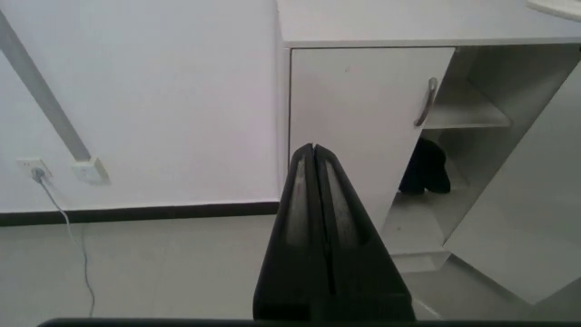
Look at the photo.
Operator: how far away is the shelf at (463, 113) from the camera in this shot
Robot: Approximately 699 mm.
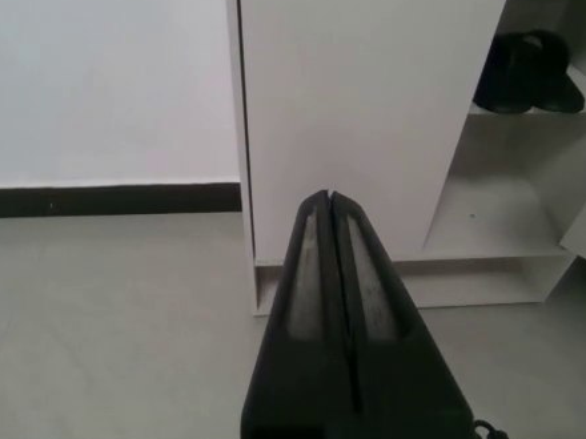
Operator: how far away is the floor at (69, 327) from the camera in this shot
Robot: Approximately 778 mm.
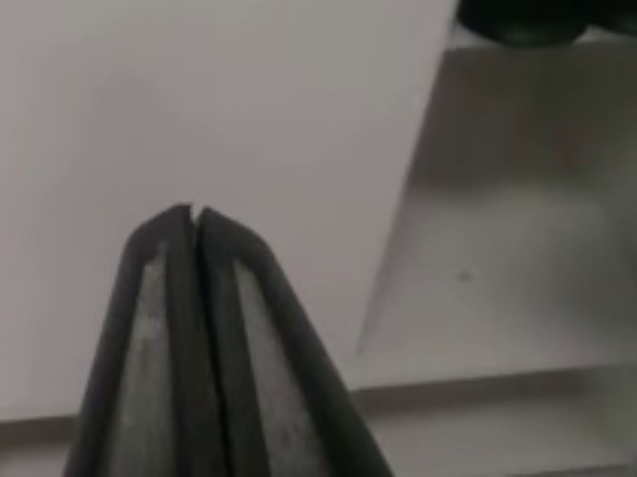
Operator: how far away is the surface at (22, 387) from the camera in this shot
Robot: Approximately 602 mm.
